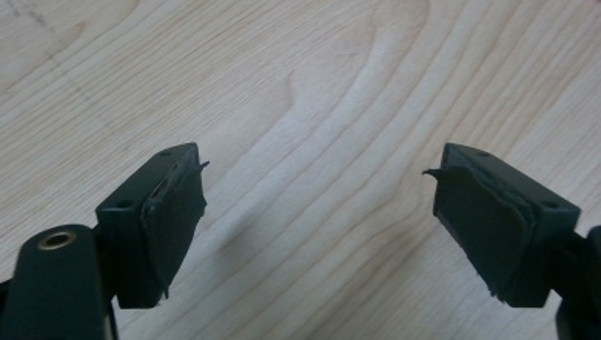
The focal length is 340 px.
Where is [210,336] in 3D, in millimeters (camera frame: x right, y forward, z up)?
(-29, 105, -53)

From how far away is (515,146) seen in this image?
127 mm

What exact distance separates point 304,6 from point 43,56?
0.123 meters

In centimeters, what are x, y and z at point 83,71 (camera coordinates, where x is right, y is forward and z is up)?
(-9.7, 14.7, 4.4)

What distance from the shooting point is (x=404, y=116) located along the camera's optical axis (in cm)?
13.4

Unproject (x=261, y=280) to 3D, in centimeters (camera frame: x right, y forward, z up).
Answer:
(-1.3, 11.1, -3.7)

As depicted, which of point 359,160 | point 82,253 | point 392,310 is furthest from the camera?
point 359,160

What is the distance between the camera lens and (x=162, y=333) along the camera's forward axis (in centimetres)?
10.6

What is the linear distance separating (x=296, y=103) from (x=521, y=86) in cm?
9.3

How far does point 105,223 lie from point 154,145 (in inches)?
2.80

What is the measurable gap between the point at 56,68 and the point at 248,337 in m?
0.143

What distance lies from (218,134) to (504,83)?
0.391 feet

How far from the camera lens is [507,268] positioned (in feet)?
0.238

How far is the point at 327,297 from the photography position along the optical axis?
10.8 centimetres

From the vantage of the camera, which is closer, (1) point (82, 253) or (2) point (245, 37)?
(1) point (82, 253)

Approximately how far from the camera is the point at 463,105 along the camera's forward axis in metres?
0.135

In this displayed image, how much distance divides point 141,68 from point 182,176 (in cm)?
8.4

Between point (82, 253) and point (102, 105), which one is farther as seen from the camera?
point (102, 105)

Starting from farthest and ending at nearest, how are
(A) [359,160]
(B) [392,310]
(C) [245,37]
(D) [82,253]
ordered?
1. (C) [245,37]
2. (A) [359,160]
3. (B) [392,310]
4. (D) [82,253]

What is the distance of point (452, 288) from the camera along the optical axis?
4.28 inches

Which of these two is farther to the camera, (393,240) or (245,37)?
(245,37)

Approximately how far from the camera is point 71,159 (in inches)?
5.13

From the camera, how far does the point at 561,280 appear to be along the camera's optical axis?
0.218 ft
